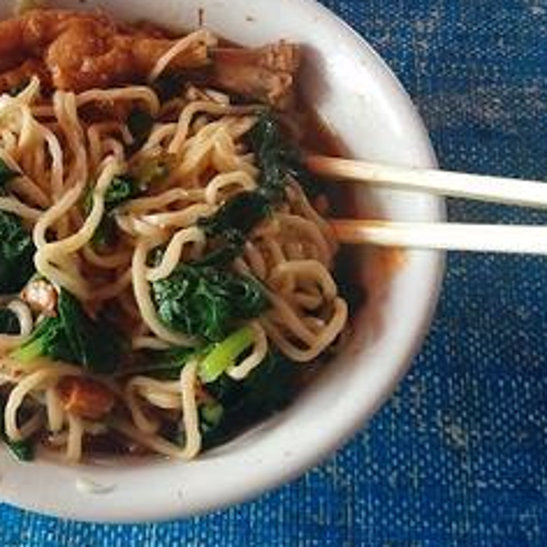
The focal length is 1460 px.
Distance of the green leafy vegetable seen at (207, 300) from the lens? That's 43.1 cm.
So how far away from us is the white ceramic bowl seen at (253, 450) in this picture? Close to 40.1 cm.
